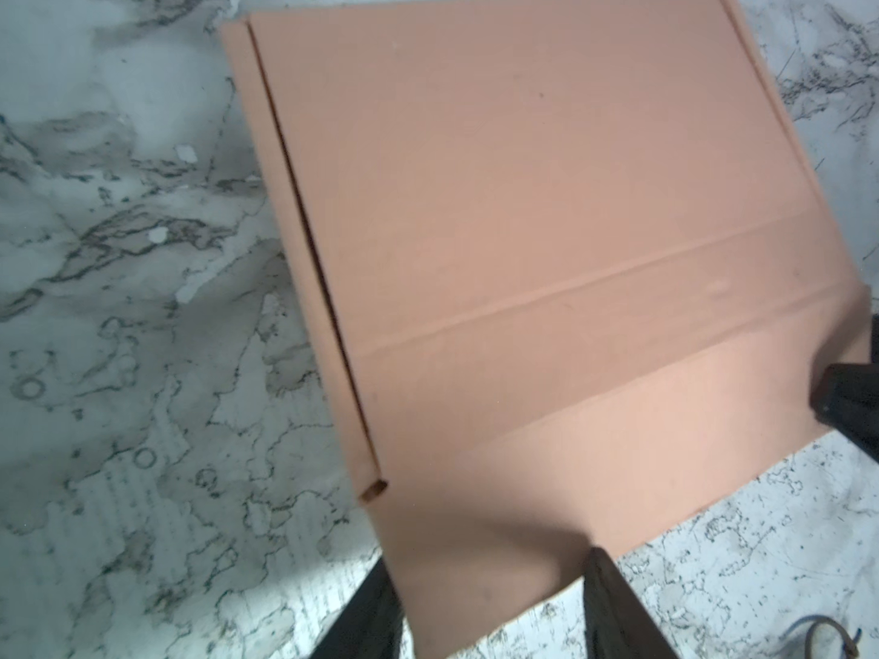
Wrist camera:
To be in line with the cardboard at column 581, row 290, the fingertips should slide 2 cm right.
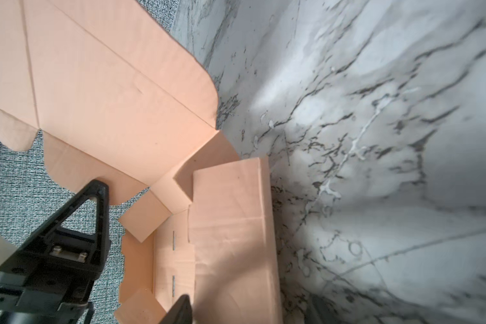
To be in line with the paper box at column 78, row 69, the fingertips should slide 9 cm left.
